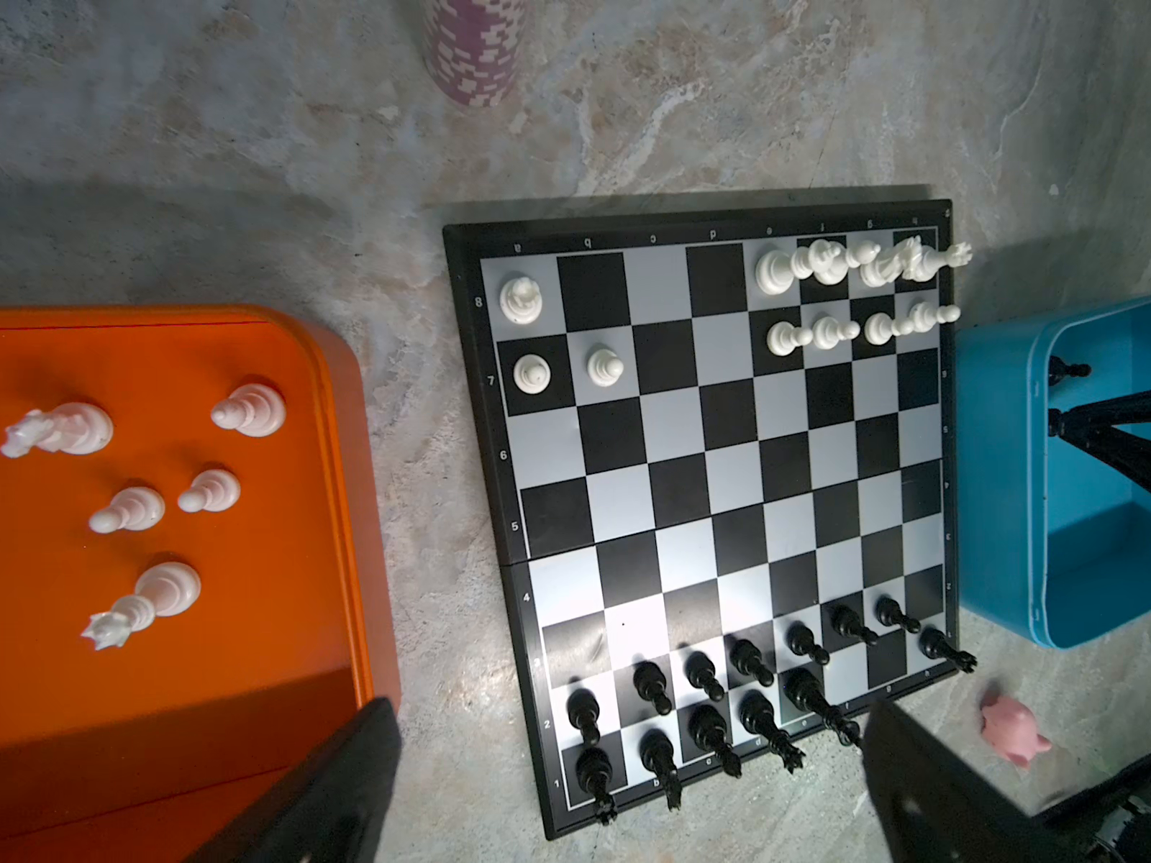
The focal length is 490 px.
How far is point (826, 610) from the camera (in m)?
0.284
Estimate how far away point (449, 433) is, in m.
0.227
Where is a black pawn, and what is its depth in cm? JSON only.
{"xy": [651, 681], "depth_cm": 24.8}
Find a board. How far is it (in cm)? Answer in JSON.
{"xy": [723, 495], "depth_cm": 25.5}
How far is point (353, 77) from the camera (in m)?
0.200
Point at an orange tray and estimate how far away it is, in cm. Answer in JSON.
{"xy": [104, 744], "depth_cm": 19.7}
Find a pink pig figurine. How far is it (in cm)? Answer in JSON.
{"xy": [1011, 723], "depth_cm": 34.3}
